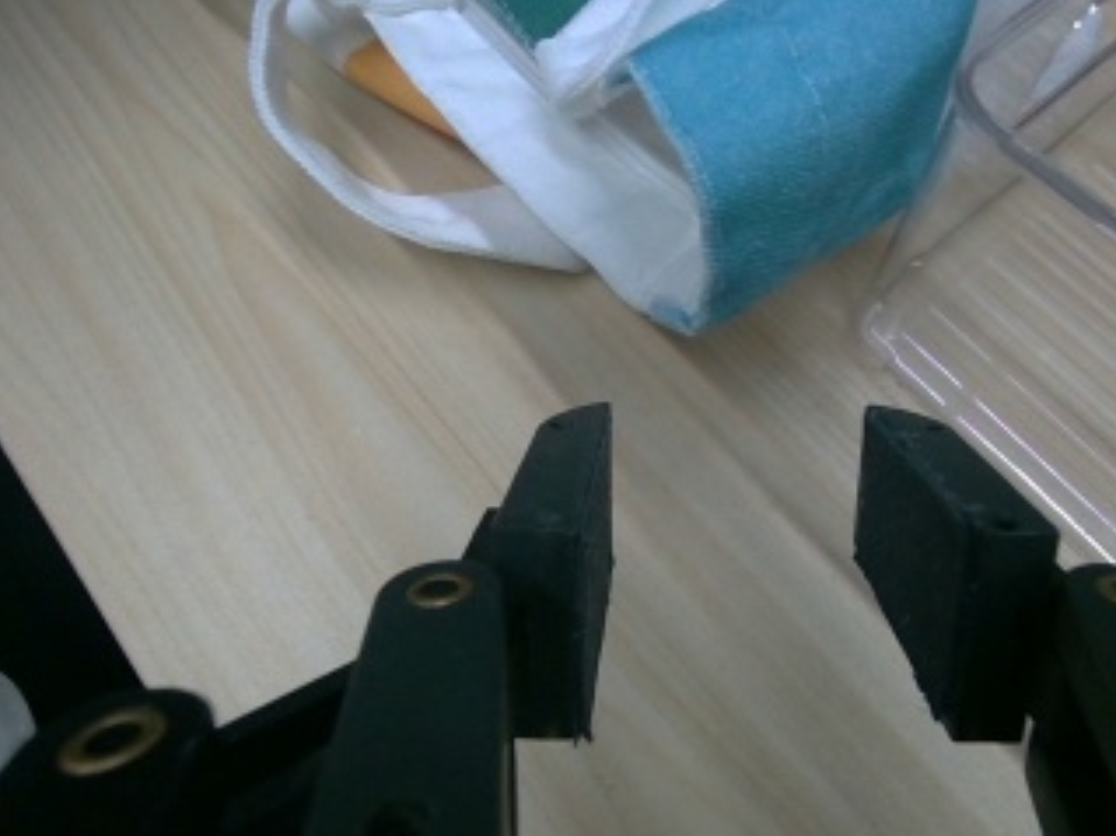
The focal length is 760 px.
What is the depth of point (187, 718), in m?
0.058
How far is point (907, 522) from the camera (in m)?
0.086
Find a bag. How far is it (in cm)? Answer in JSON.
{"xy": [701, 131], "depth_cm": 11.2}
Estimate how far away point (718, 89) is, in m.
0.113
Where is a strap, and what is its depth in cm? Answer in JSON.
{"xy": [477, 222], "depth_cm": 17.7}
